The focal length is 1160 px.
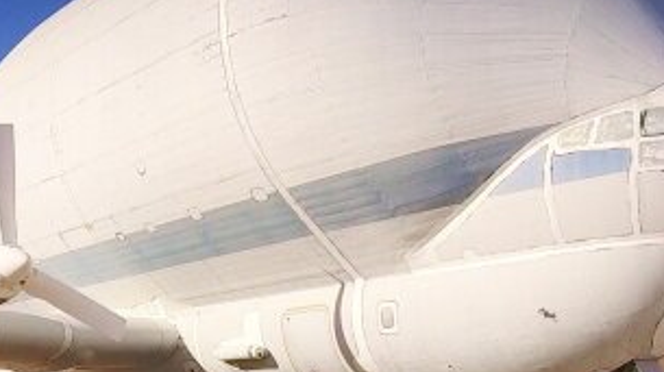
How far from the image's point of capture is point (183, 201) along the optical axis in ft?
56.4

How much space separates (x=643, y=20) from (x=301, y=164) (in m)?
4.53

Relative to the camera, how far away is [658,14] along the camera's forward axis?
14441 millimetres

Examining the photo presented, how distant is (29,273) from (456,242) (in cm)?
551

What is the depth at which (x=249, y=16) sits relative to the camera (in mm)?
15657

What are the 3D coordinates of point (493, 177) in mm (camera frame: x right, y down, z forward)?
(1875, -105, 13849)

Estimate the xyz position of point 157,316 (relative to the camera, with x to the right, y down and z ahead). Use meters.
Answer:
(-2.77, 2.08, 18.36)

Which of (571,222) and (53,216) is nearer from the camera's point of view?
(571,222)

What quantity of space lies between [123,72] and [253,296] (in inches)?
174

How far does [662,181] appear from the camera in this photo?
1266 centimetres

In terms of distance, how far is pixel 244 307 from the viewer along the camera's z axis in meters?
16.7

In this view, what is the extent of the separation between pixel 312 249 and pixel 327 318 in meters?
0.94

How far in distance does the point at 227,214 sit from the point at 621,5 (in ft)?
19.7

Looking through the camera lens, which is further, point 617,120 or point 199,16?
point 199,16

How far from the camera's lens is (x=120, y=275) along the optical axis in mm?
18948

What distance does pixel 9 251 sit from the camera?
48.6ft

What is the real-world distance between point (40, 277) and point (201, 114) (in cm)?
322

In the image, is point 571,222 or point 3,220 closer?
point 571,222

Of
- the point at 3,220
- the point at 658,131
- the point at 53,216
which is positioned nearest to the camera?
the point at 658,131

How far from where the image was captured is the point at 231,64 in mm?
15790

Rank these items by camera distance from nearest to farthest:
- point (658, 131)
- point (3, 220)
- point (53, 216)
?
point (658, 131) < point (3, 220) < point (53, 216)

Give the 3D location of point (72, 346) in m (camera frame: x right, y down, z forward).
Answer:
(-3.83, 2.39, 16.97)

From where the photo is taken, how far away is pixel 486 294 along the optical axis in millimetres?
13396
